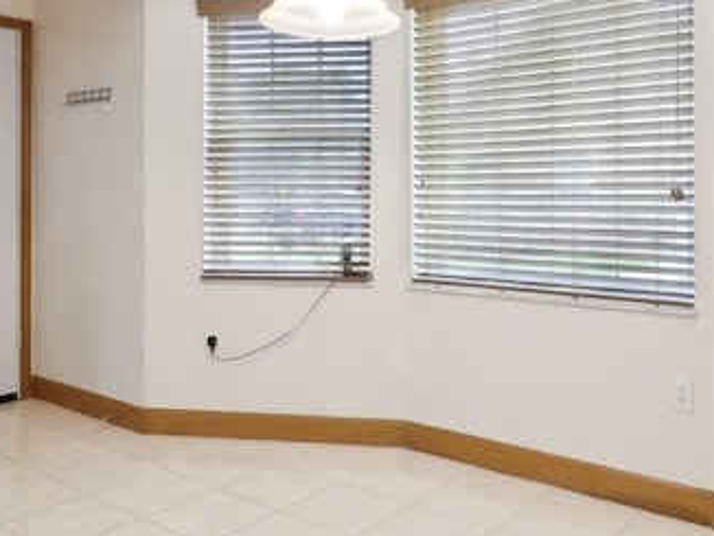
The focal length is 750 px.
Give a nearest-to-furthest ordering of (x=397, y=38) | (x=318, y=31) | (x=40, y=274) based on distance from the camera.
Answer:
1. (x=318, y=31)
2. (x=397, y=38)
3. (x=40, y=274)

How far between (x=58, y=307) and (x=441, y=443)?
2.34m

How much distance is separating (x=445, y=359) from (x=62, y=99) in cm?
261

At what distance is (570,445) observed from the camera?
3.15 metres

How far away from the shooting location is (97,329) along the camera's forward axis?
13.7ft

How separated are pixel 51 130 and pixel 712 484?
12.4 ft

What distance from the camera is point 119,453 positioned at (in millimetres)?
3627

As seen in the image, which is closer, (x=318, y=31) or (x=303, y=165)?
(x=318, y=31)

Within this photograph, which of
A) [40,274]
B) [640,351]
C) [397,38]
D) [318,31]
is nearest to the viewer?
[318,31]

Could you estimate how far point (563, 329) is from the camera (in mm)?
3111

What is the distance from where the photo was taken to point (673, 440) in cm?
289

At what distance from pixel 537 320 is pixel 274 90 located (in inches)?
66.0

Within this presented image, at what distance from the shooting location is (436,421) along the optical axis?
11.7 ft

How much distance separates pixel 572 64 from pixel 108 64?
7.96 ft

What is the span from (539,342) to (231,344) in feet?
5.05

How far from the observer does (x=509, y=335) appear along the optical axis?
328 centimetres

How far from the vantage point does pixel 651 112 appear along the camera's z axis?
2.81m

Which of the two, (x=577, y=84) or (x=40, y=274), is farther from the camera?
(x=40, y=274)

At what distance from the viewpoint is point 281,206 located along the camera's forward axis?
3717 mm

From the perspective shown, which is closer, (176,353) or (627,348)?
(627,348)

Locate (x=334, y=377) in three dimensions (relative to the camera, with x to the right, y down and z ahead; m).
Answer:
(-0.11, 0.52, 3.73)

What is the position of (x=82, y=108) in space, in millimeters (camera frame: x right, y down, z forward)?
(-1533, -899, 4110)

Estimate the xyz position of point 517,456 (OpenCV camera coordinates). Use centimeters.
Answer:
(69, 80, 330)
